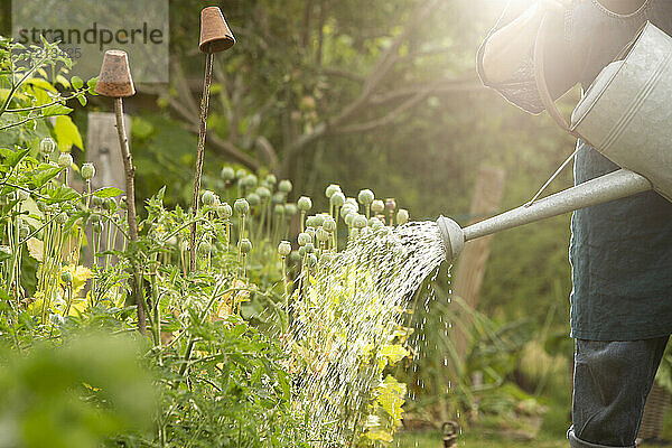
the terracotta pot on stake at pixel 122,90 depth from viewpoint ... 2107mm.
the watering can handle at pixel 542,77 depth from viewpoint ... 2297mm.
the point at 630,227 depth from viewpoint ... 2522mm.
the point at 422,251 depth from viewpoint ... 2544mm.
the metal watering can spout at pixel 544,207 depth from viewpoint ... 2289mm.
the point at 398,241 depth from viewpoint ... 2618mm.
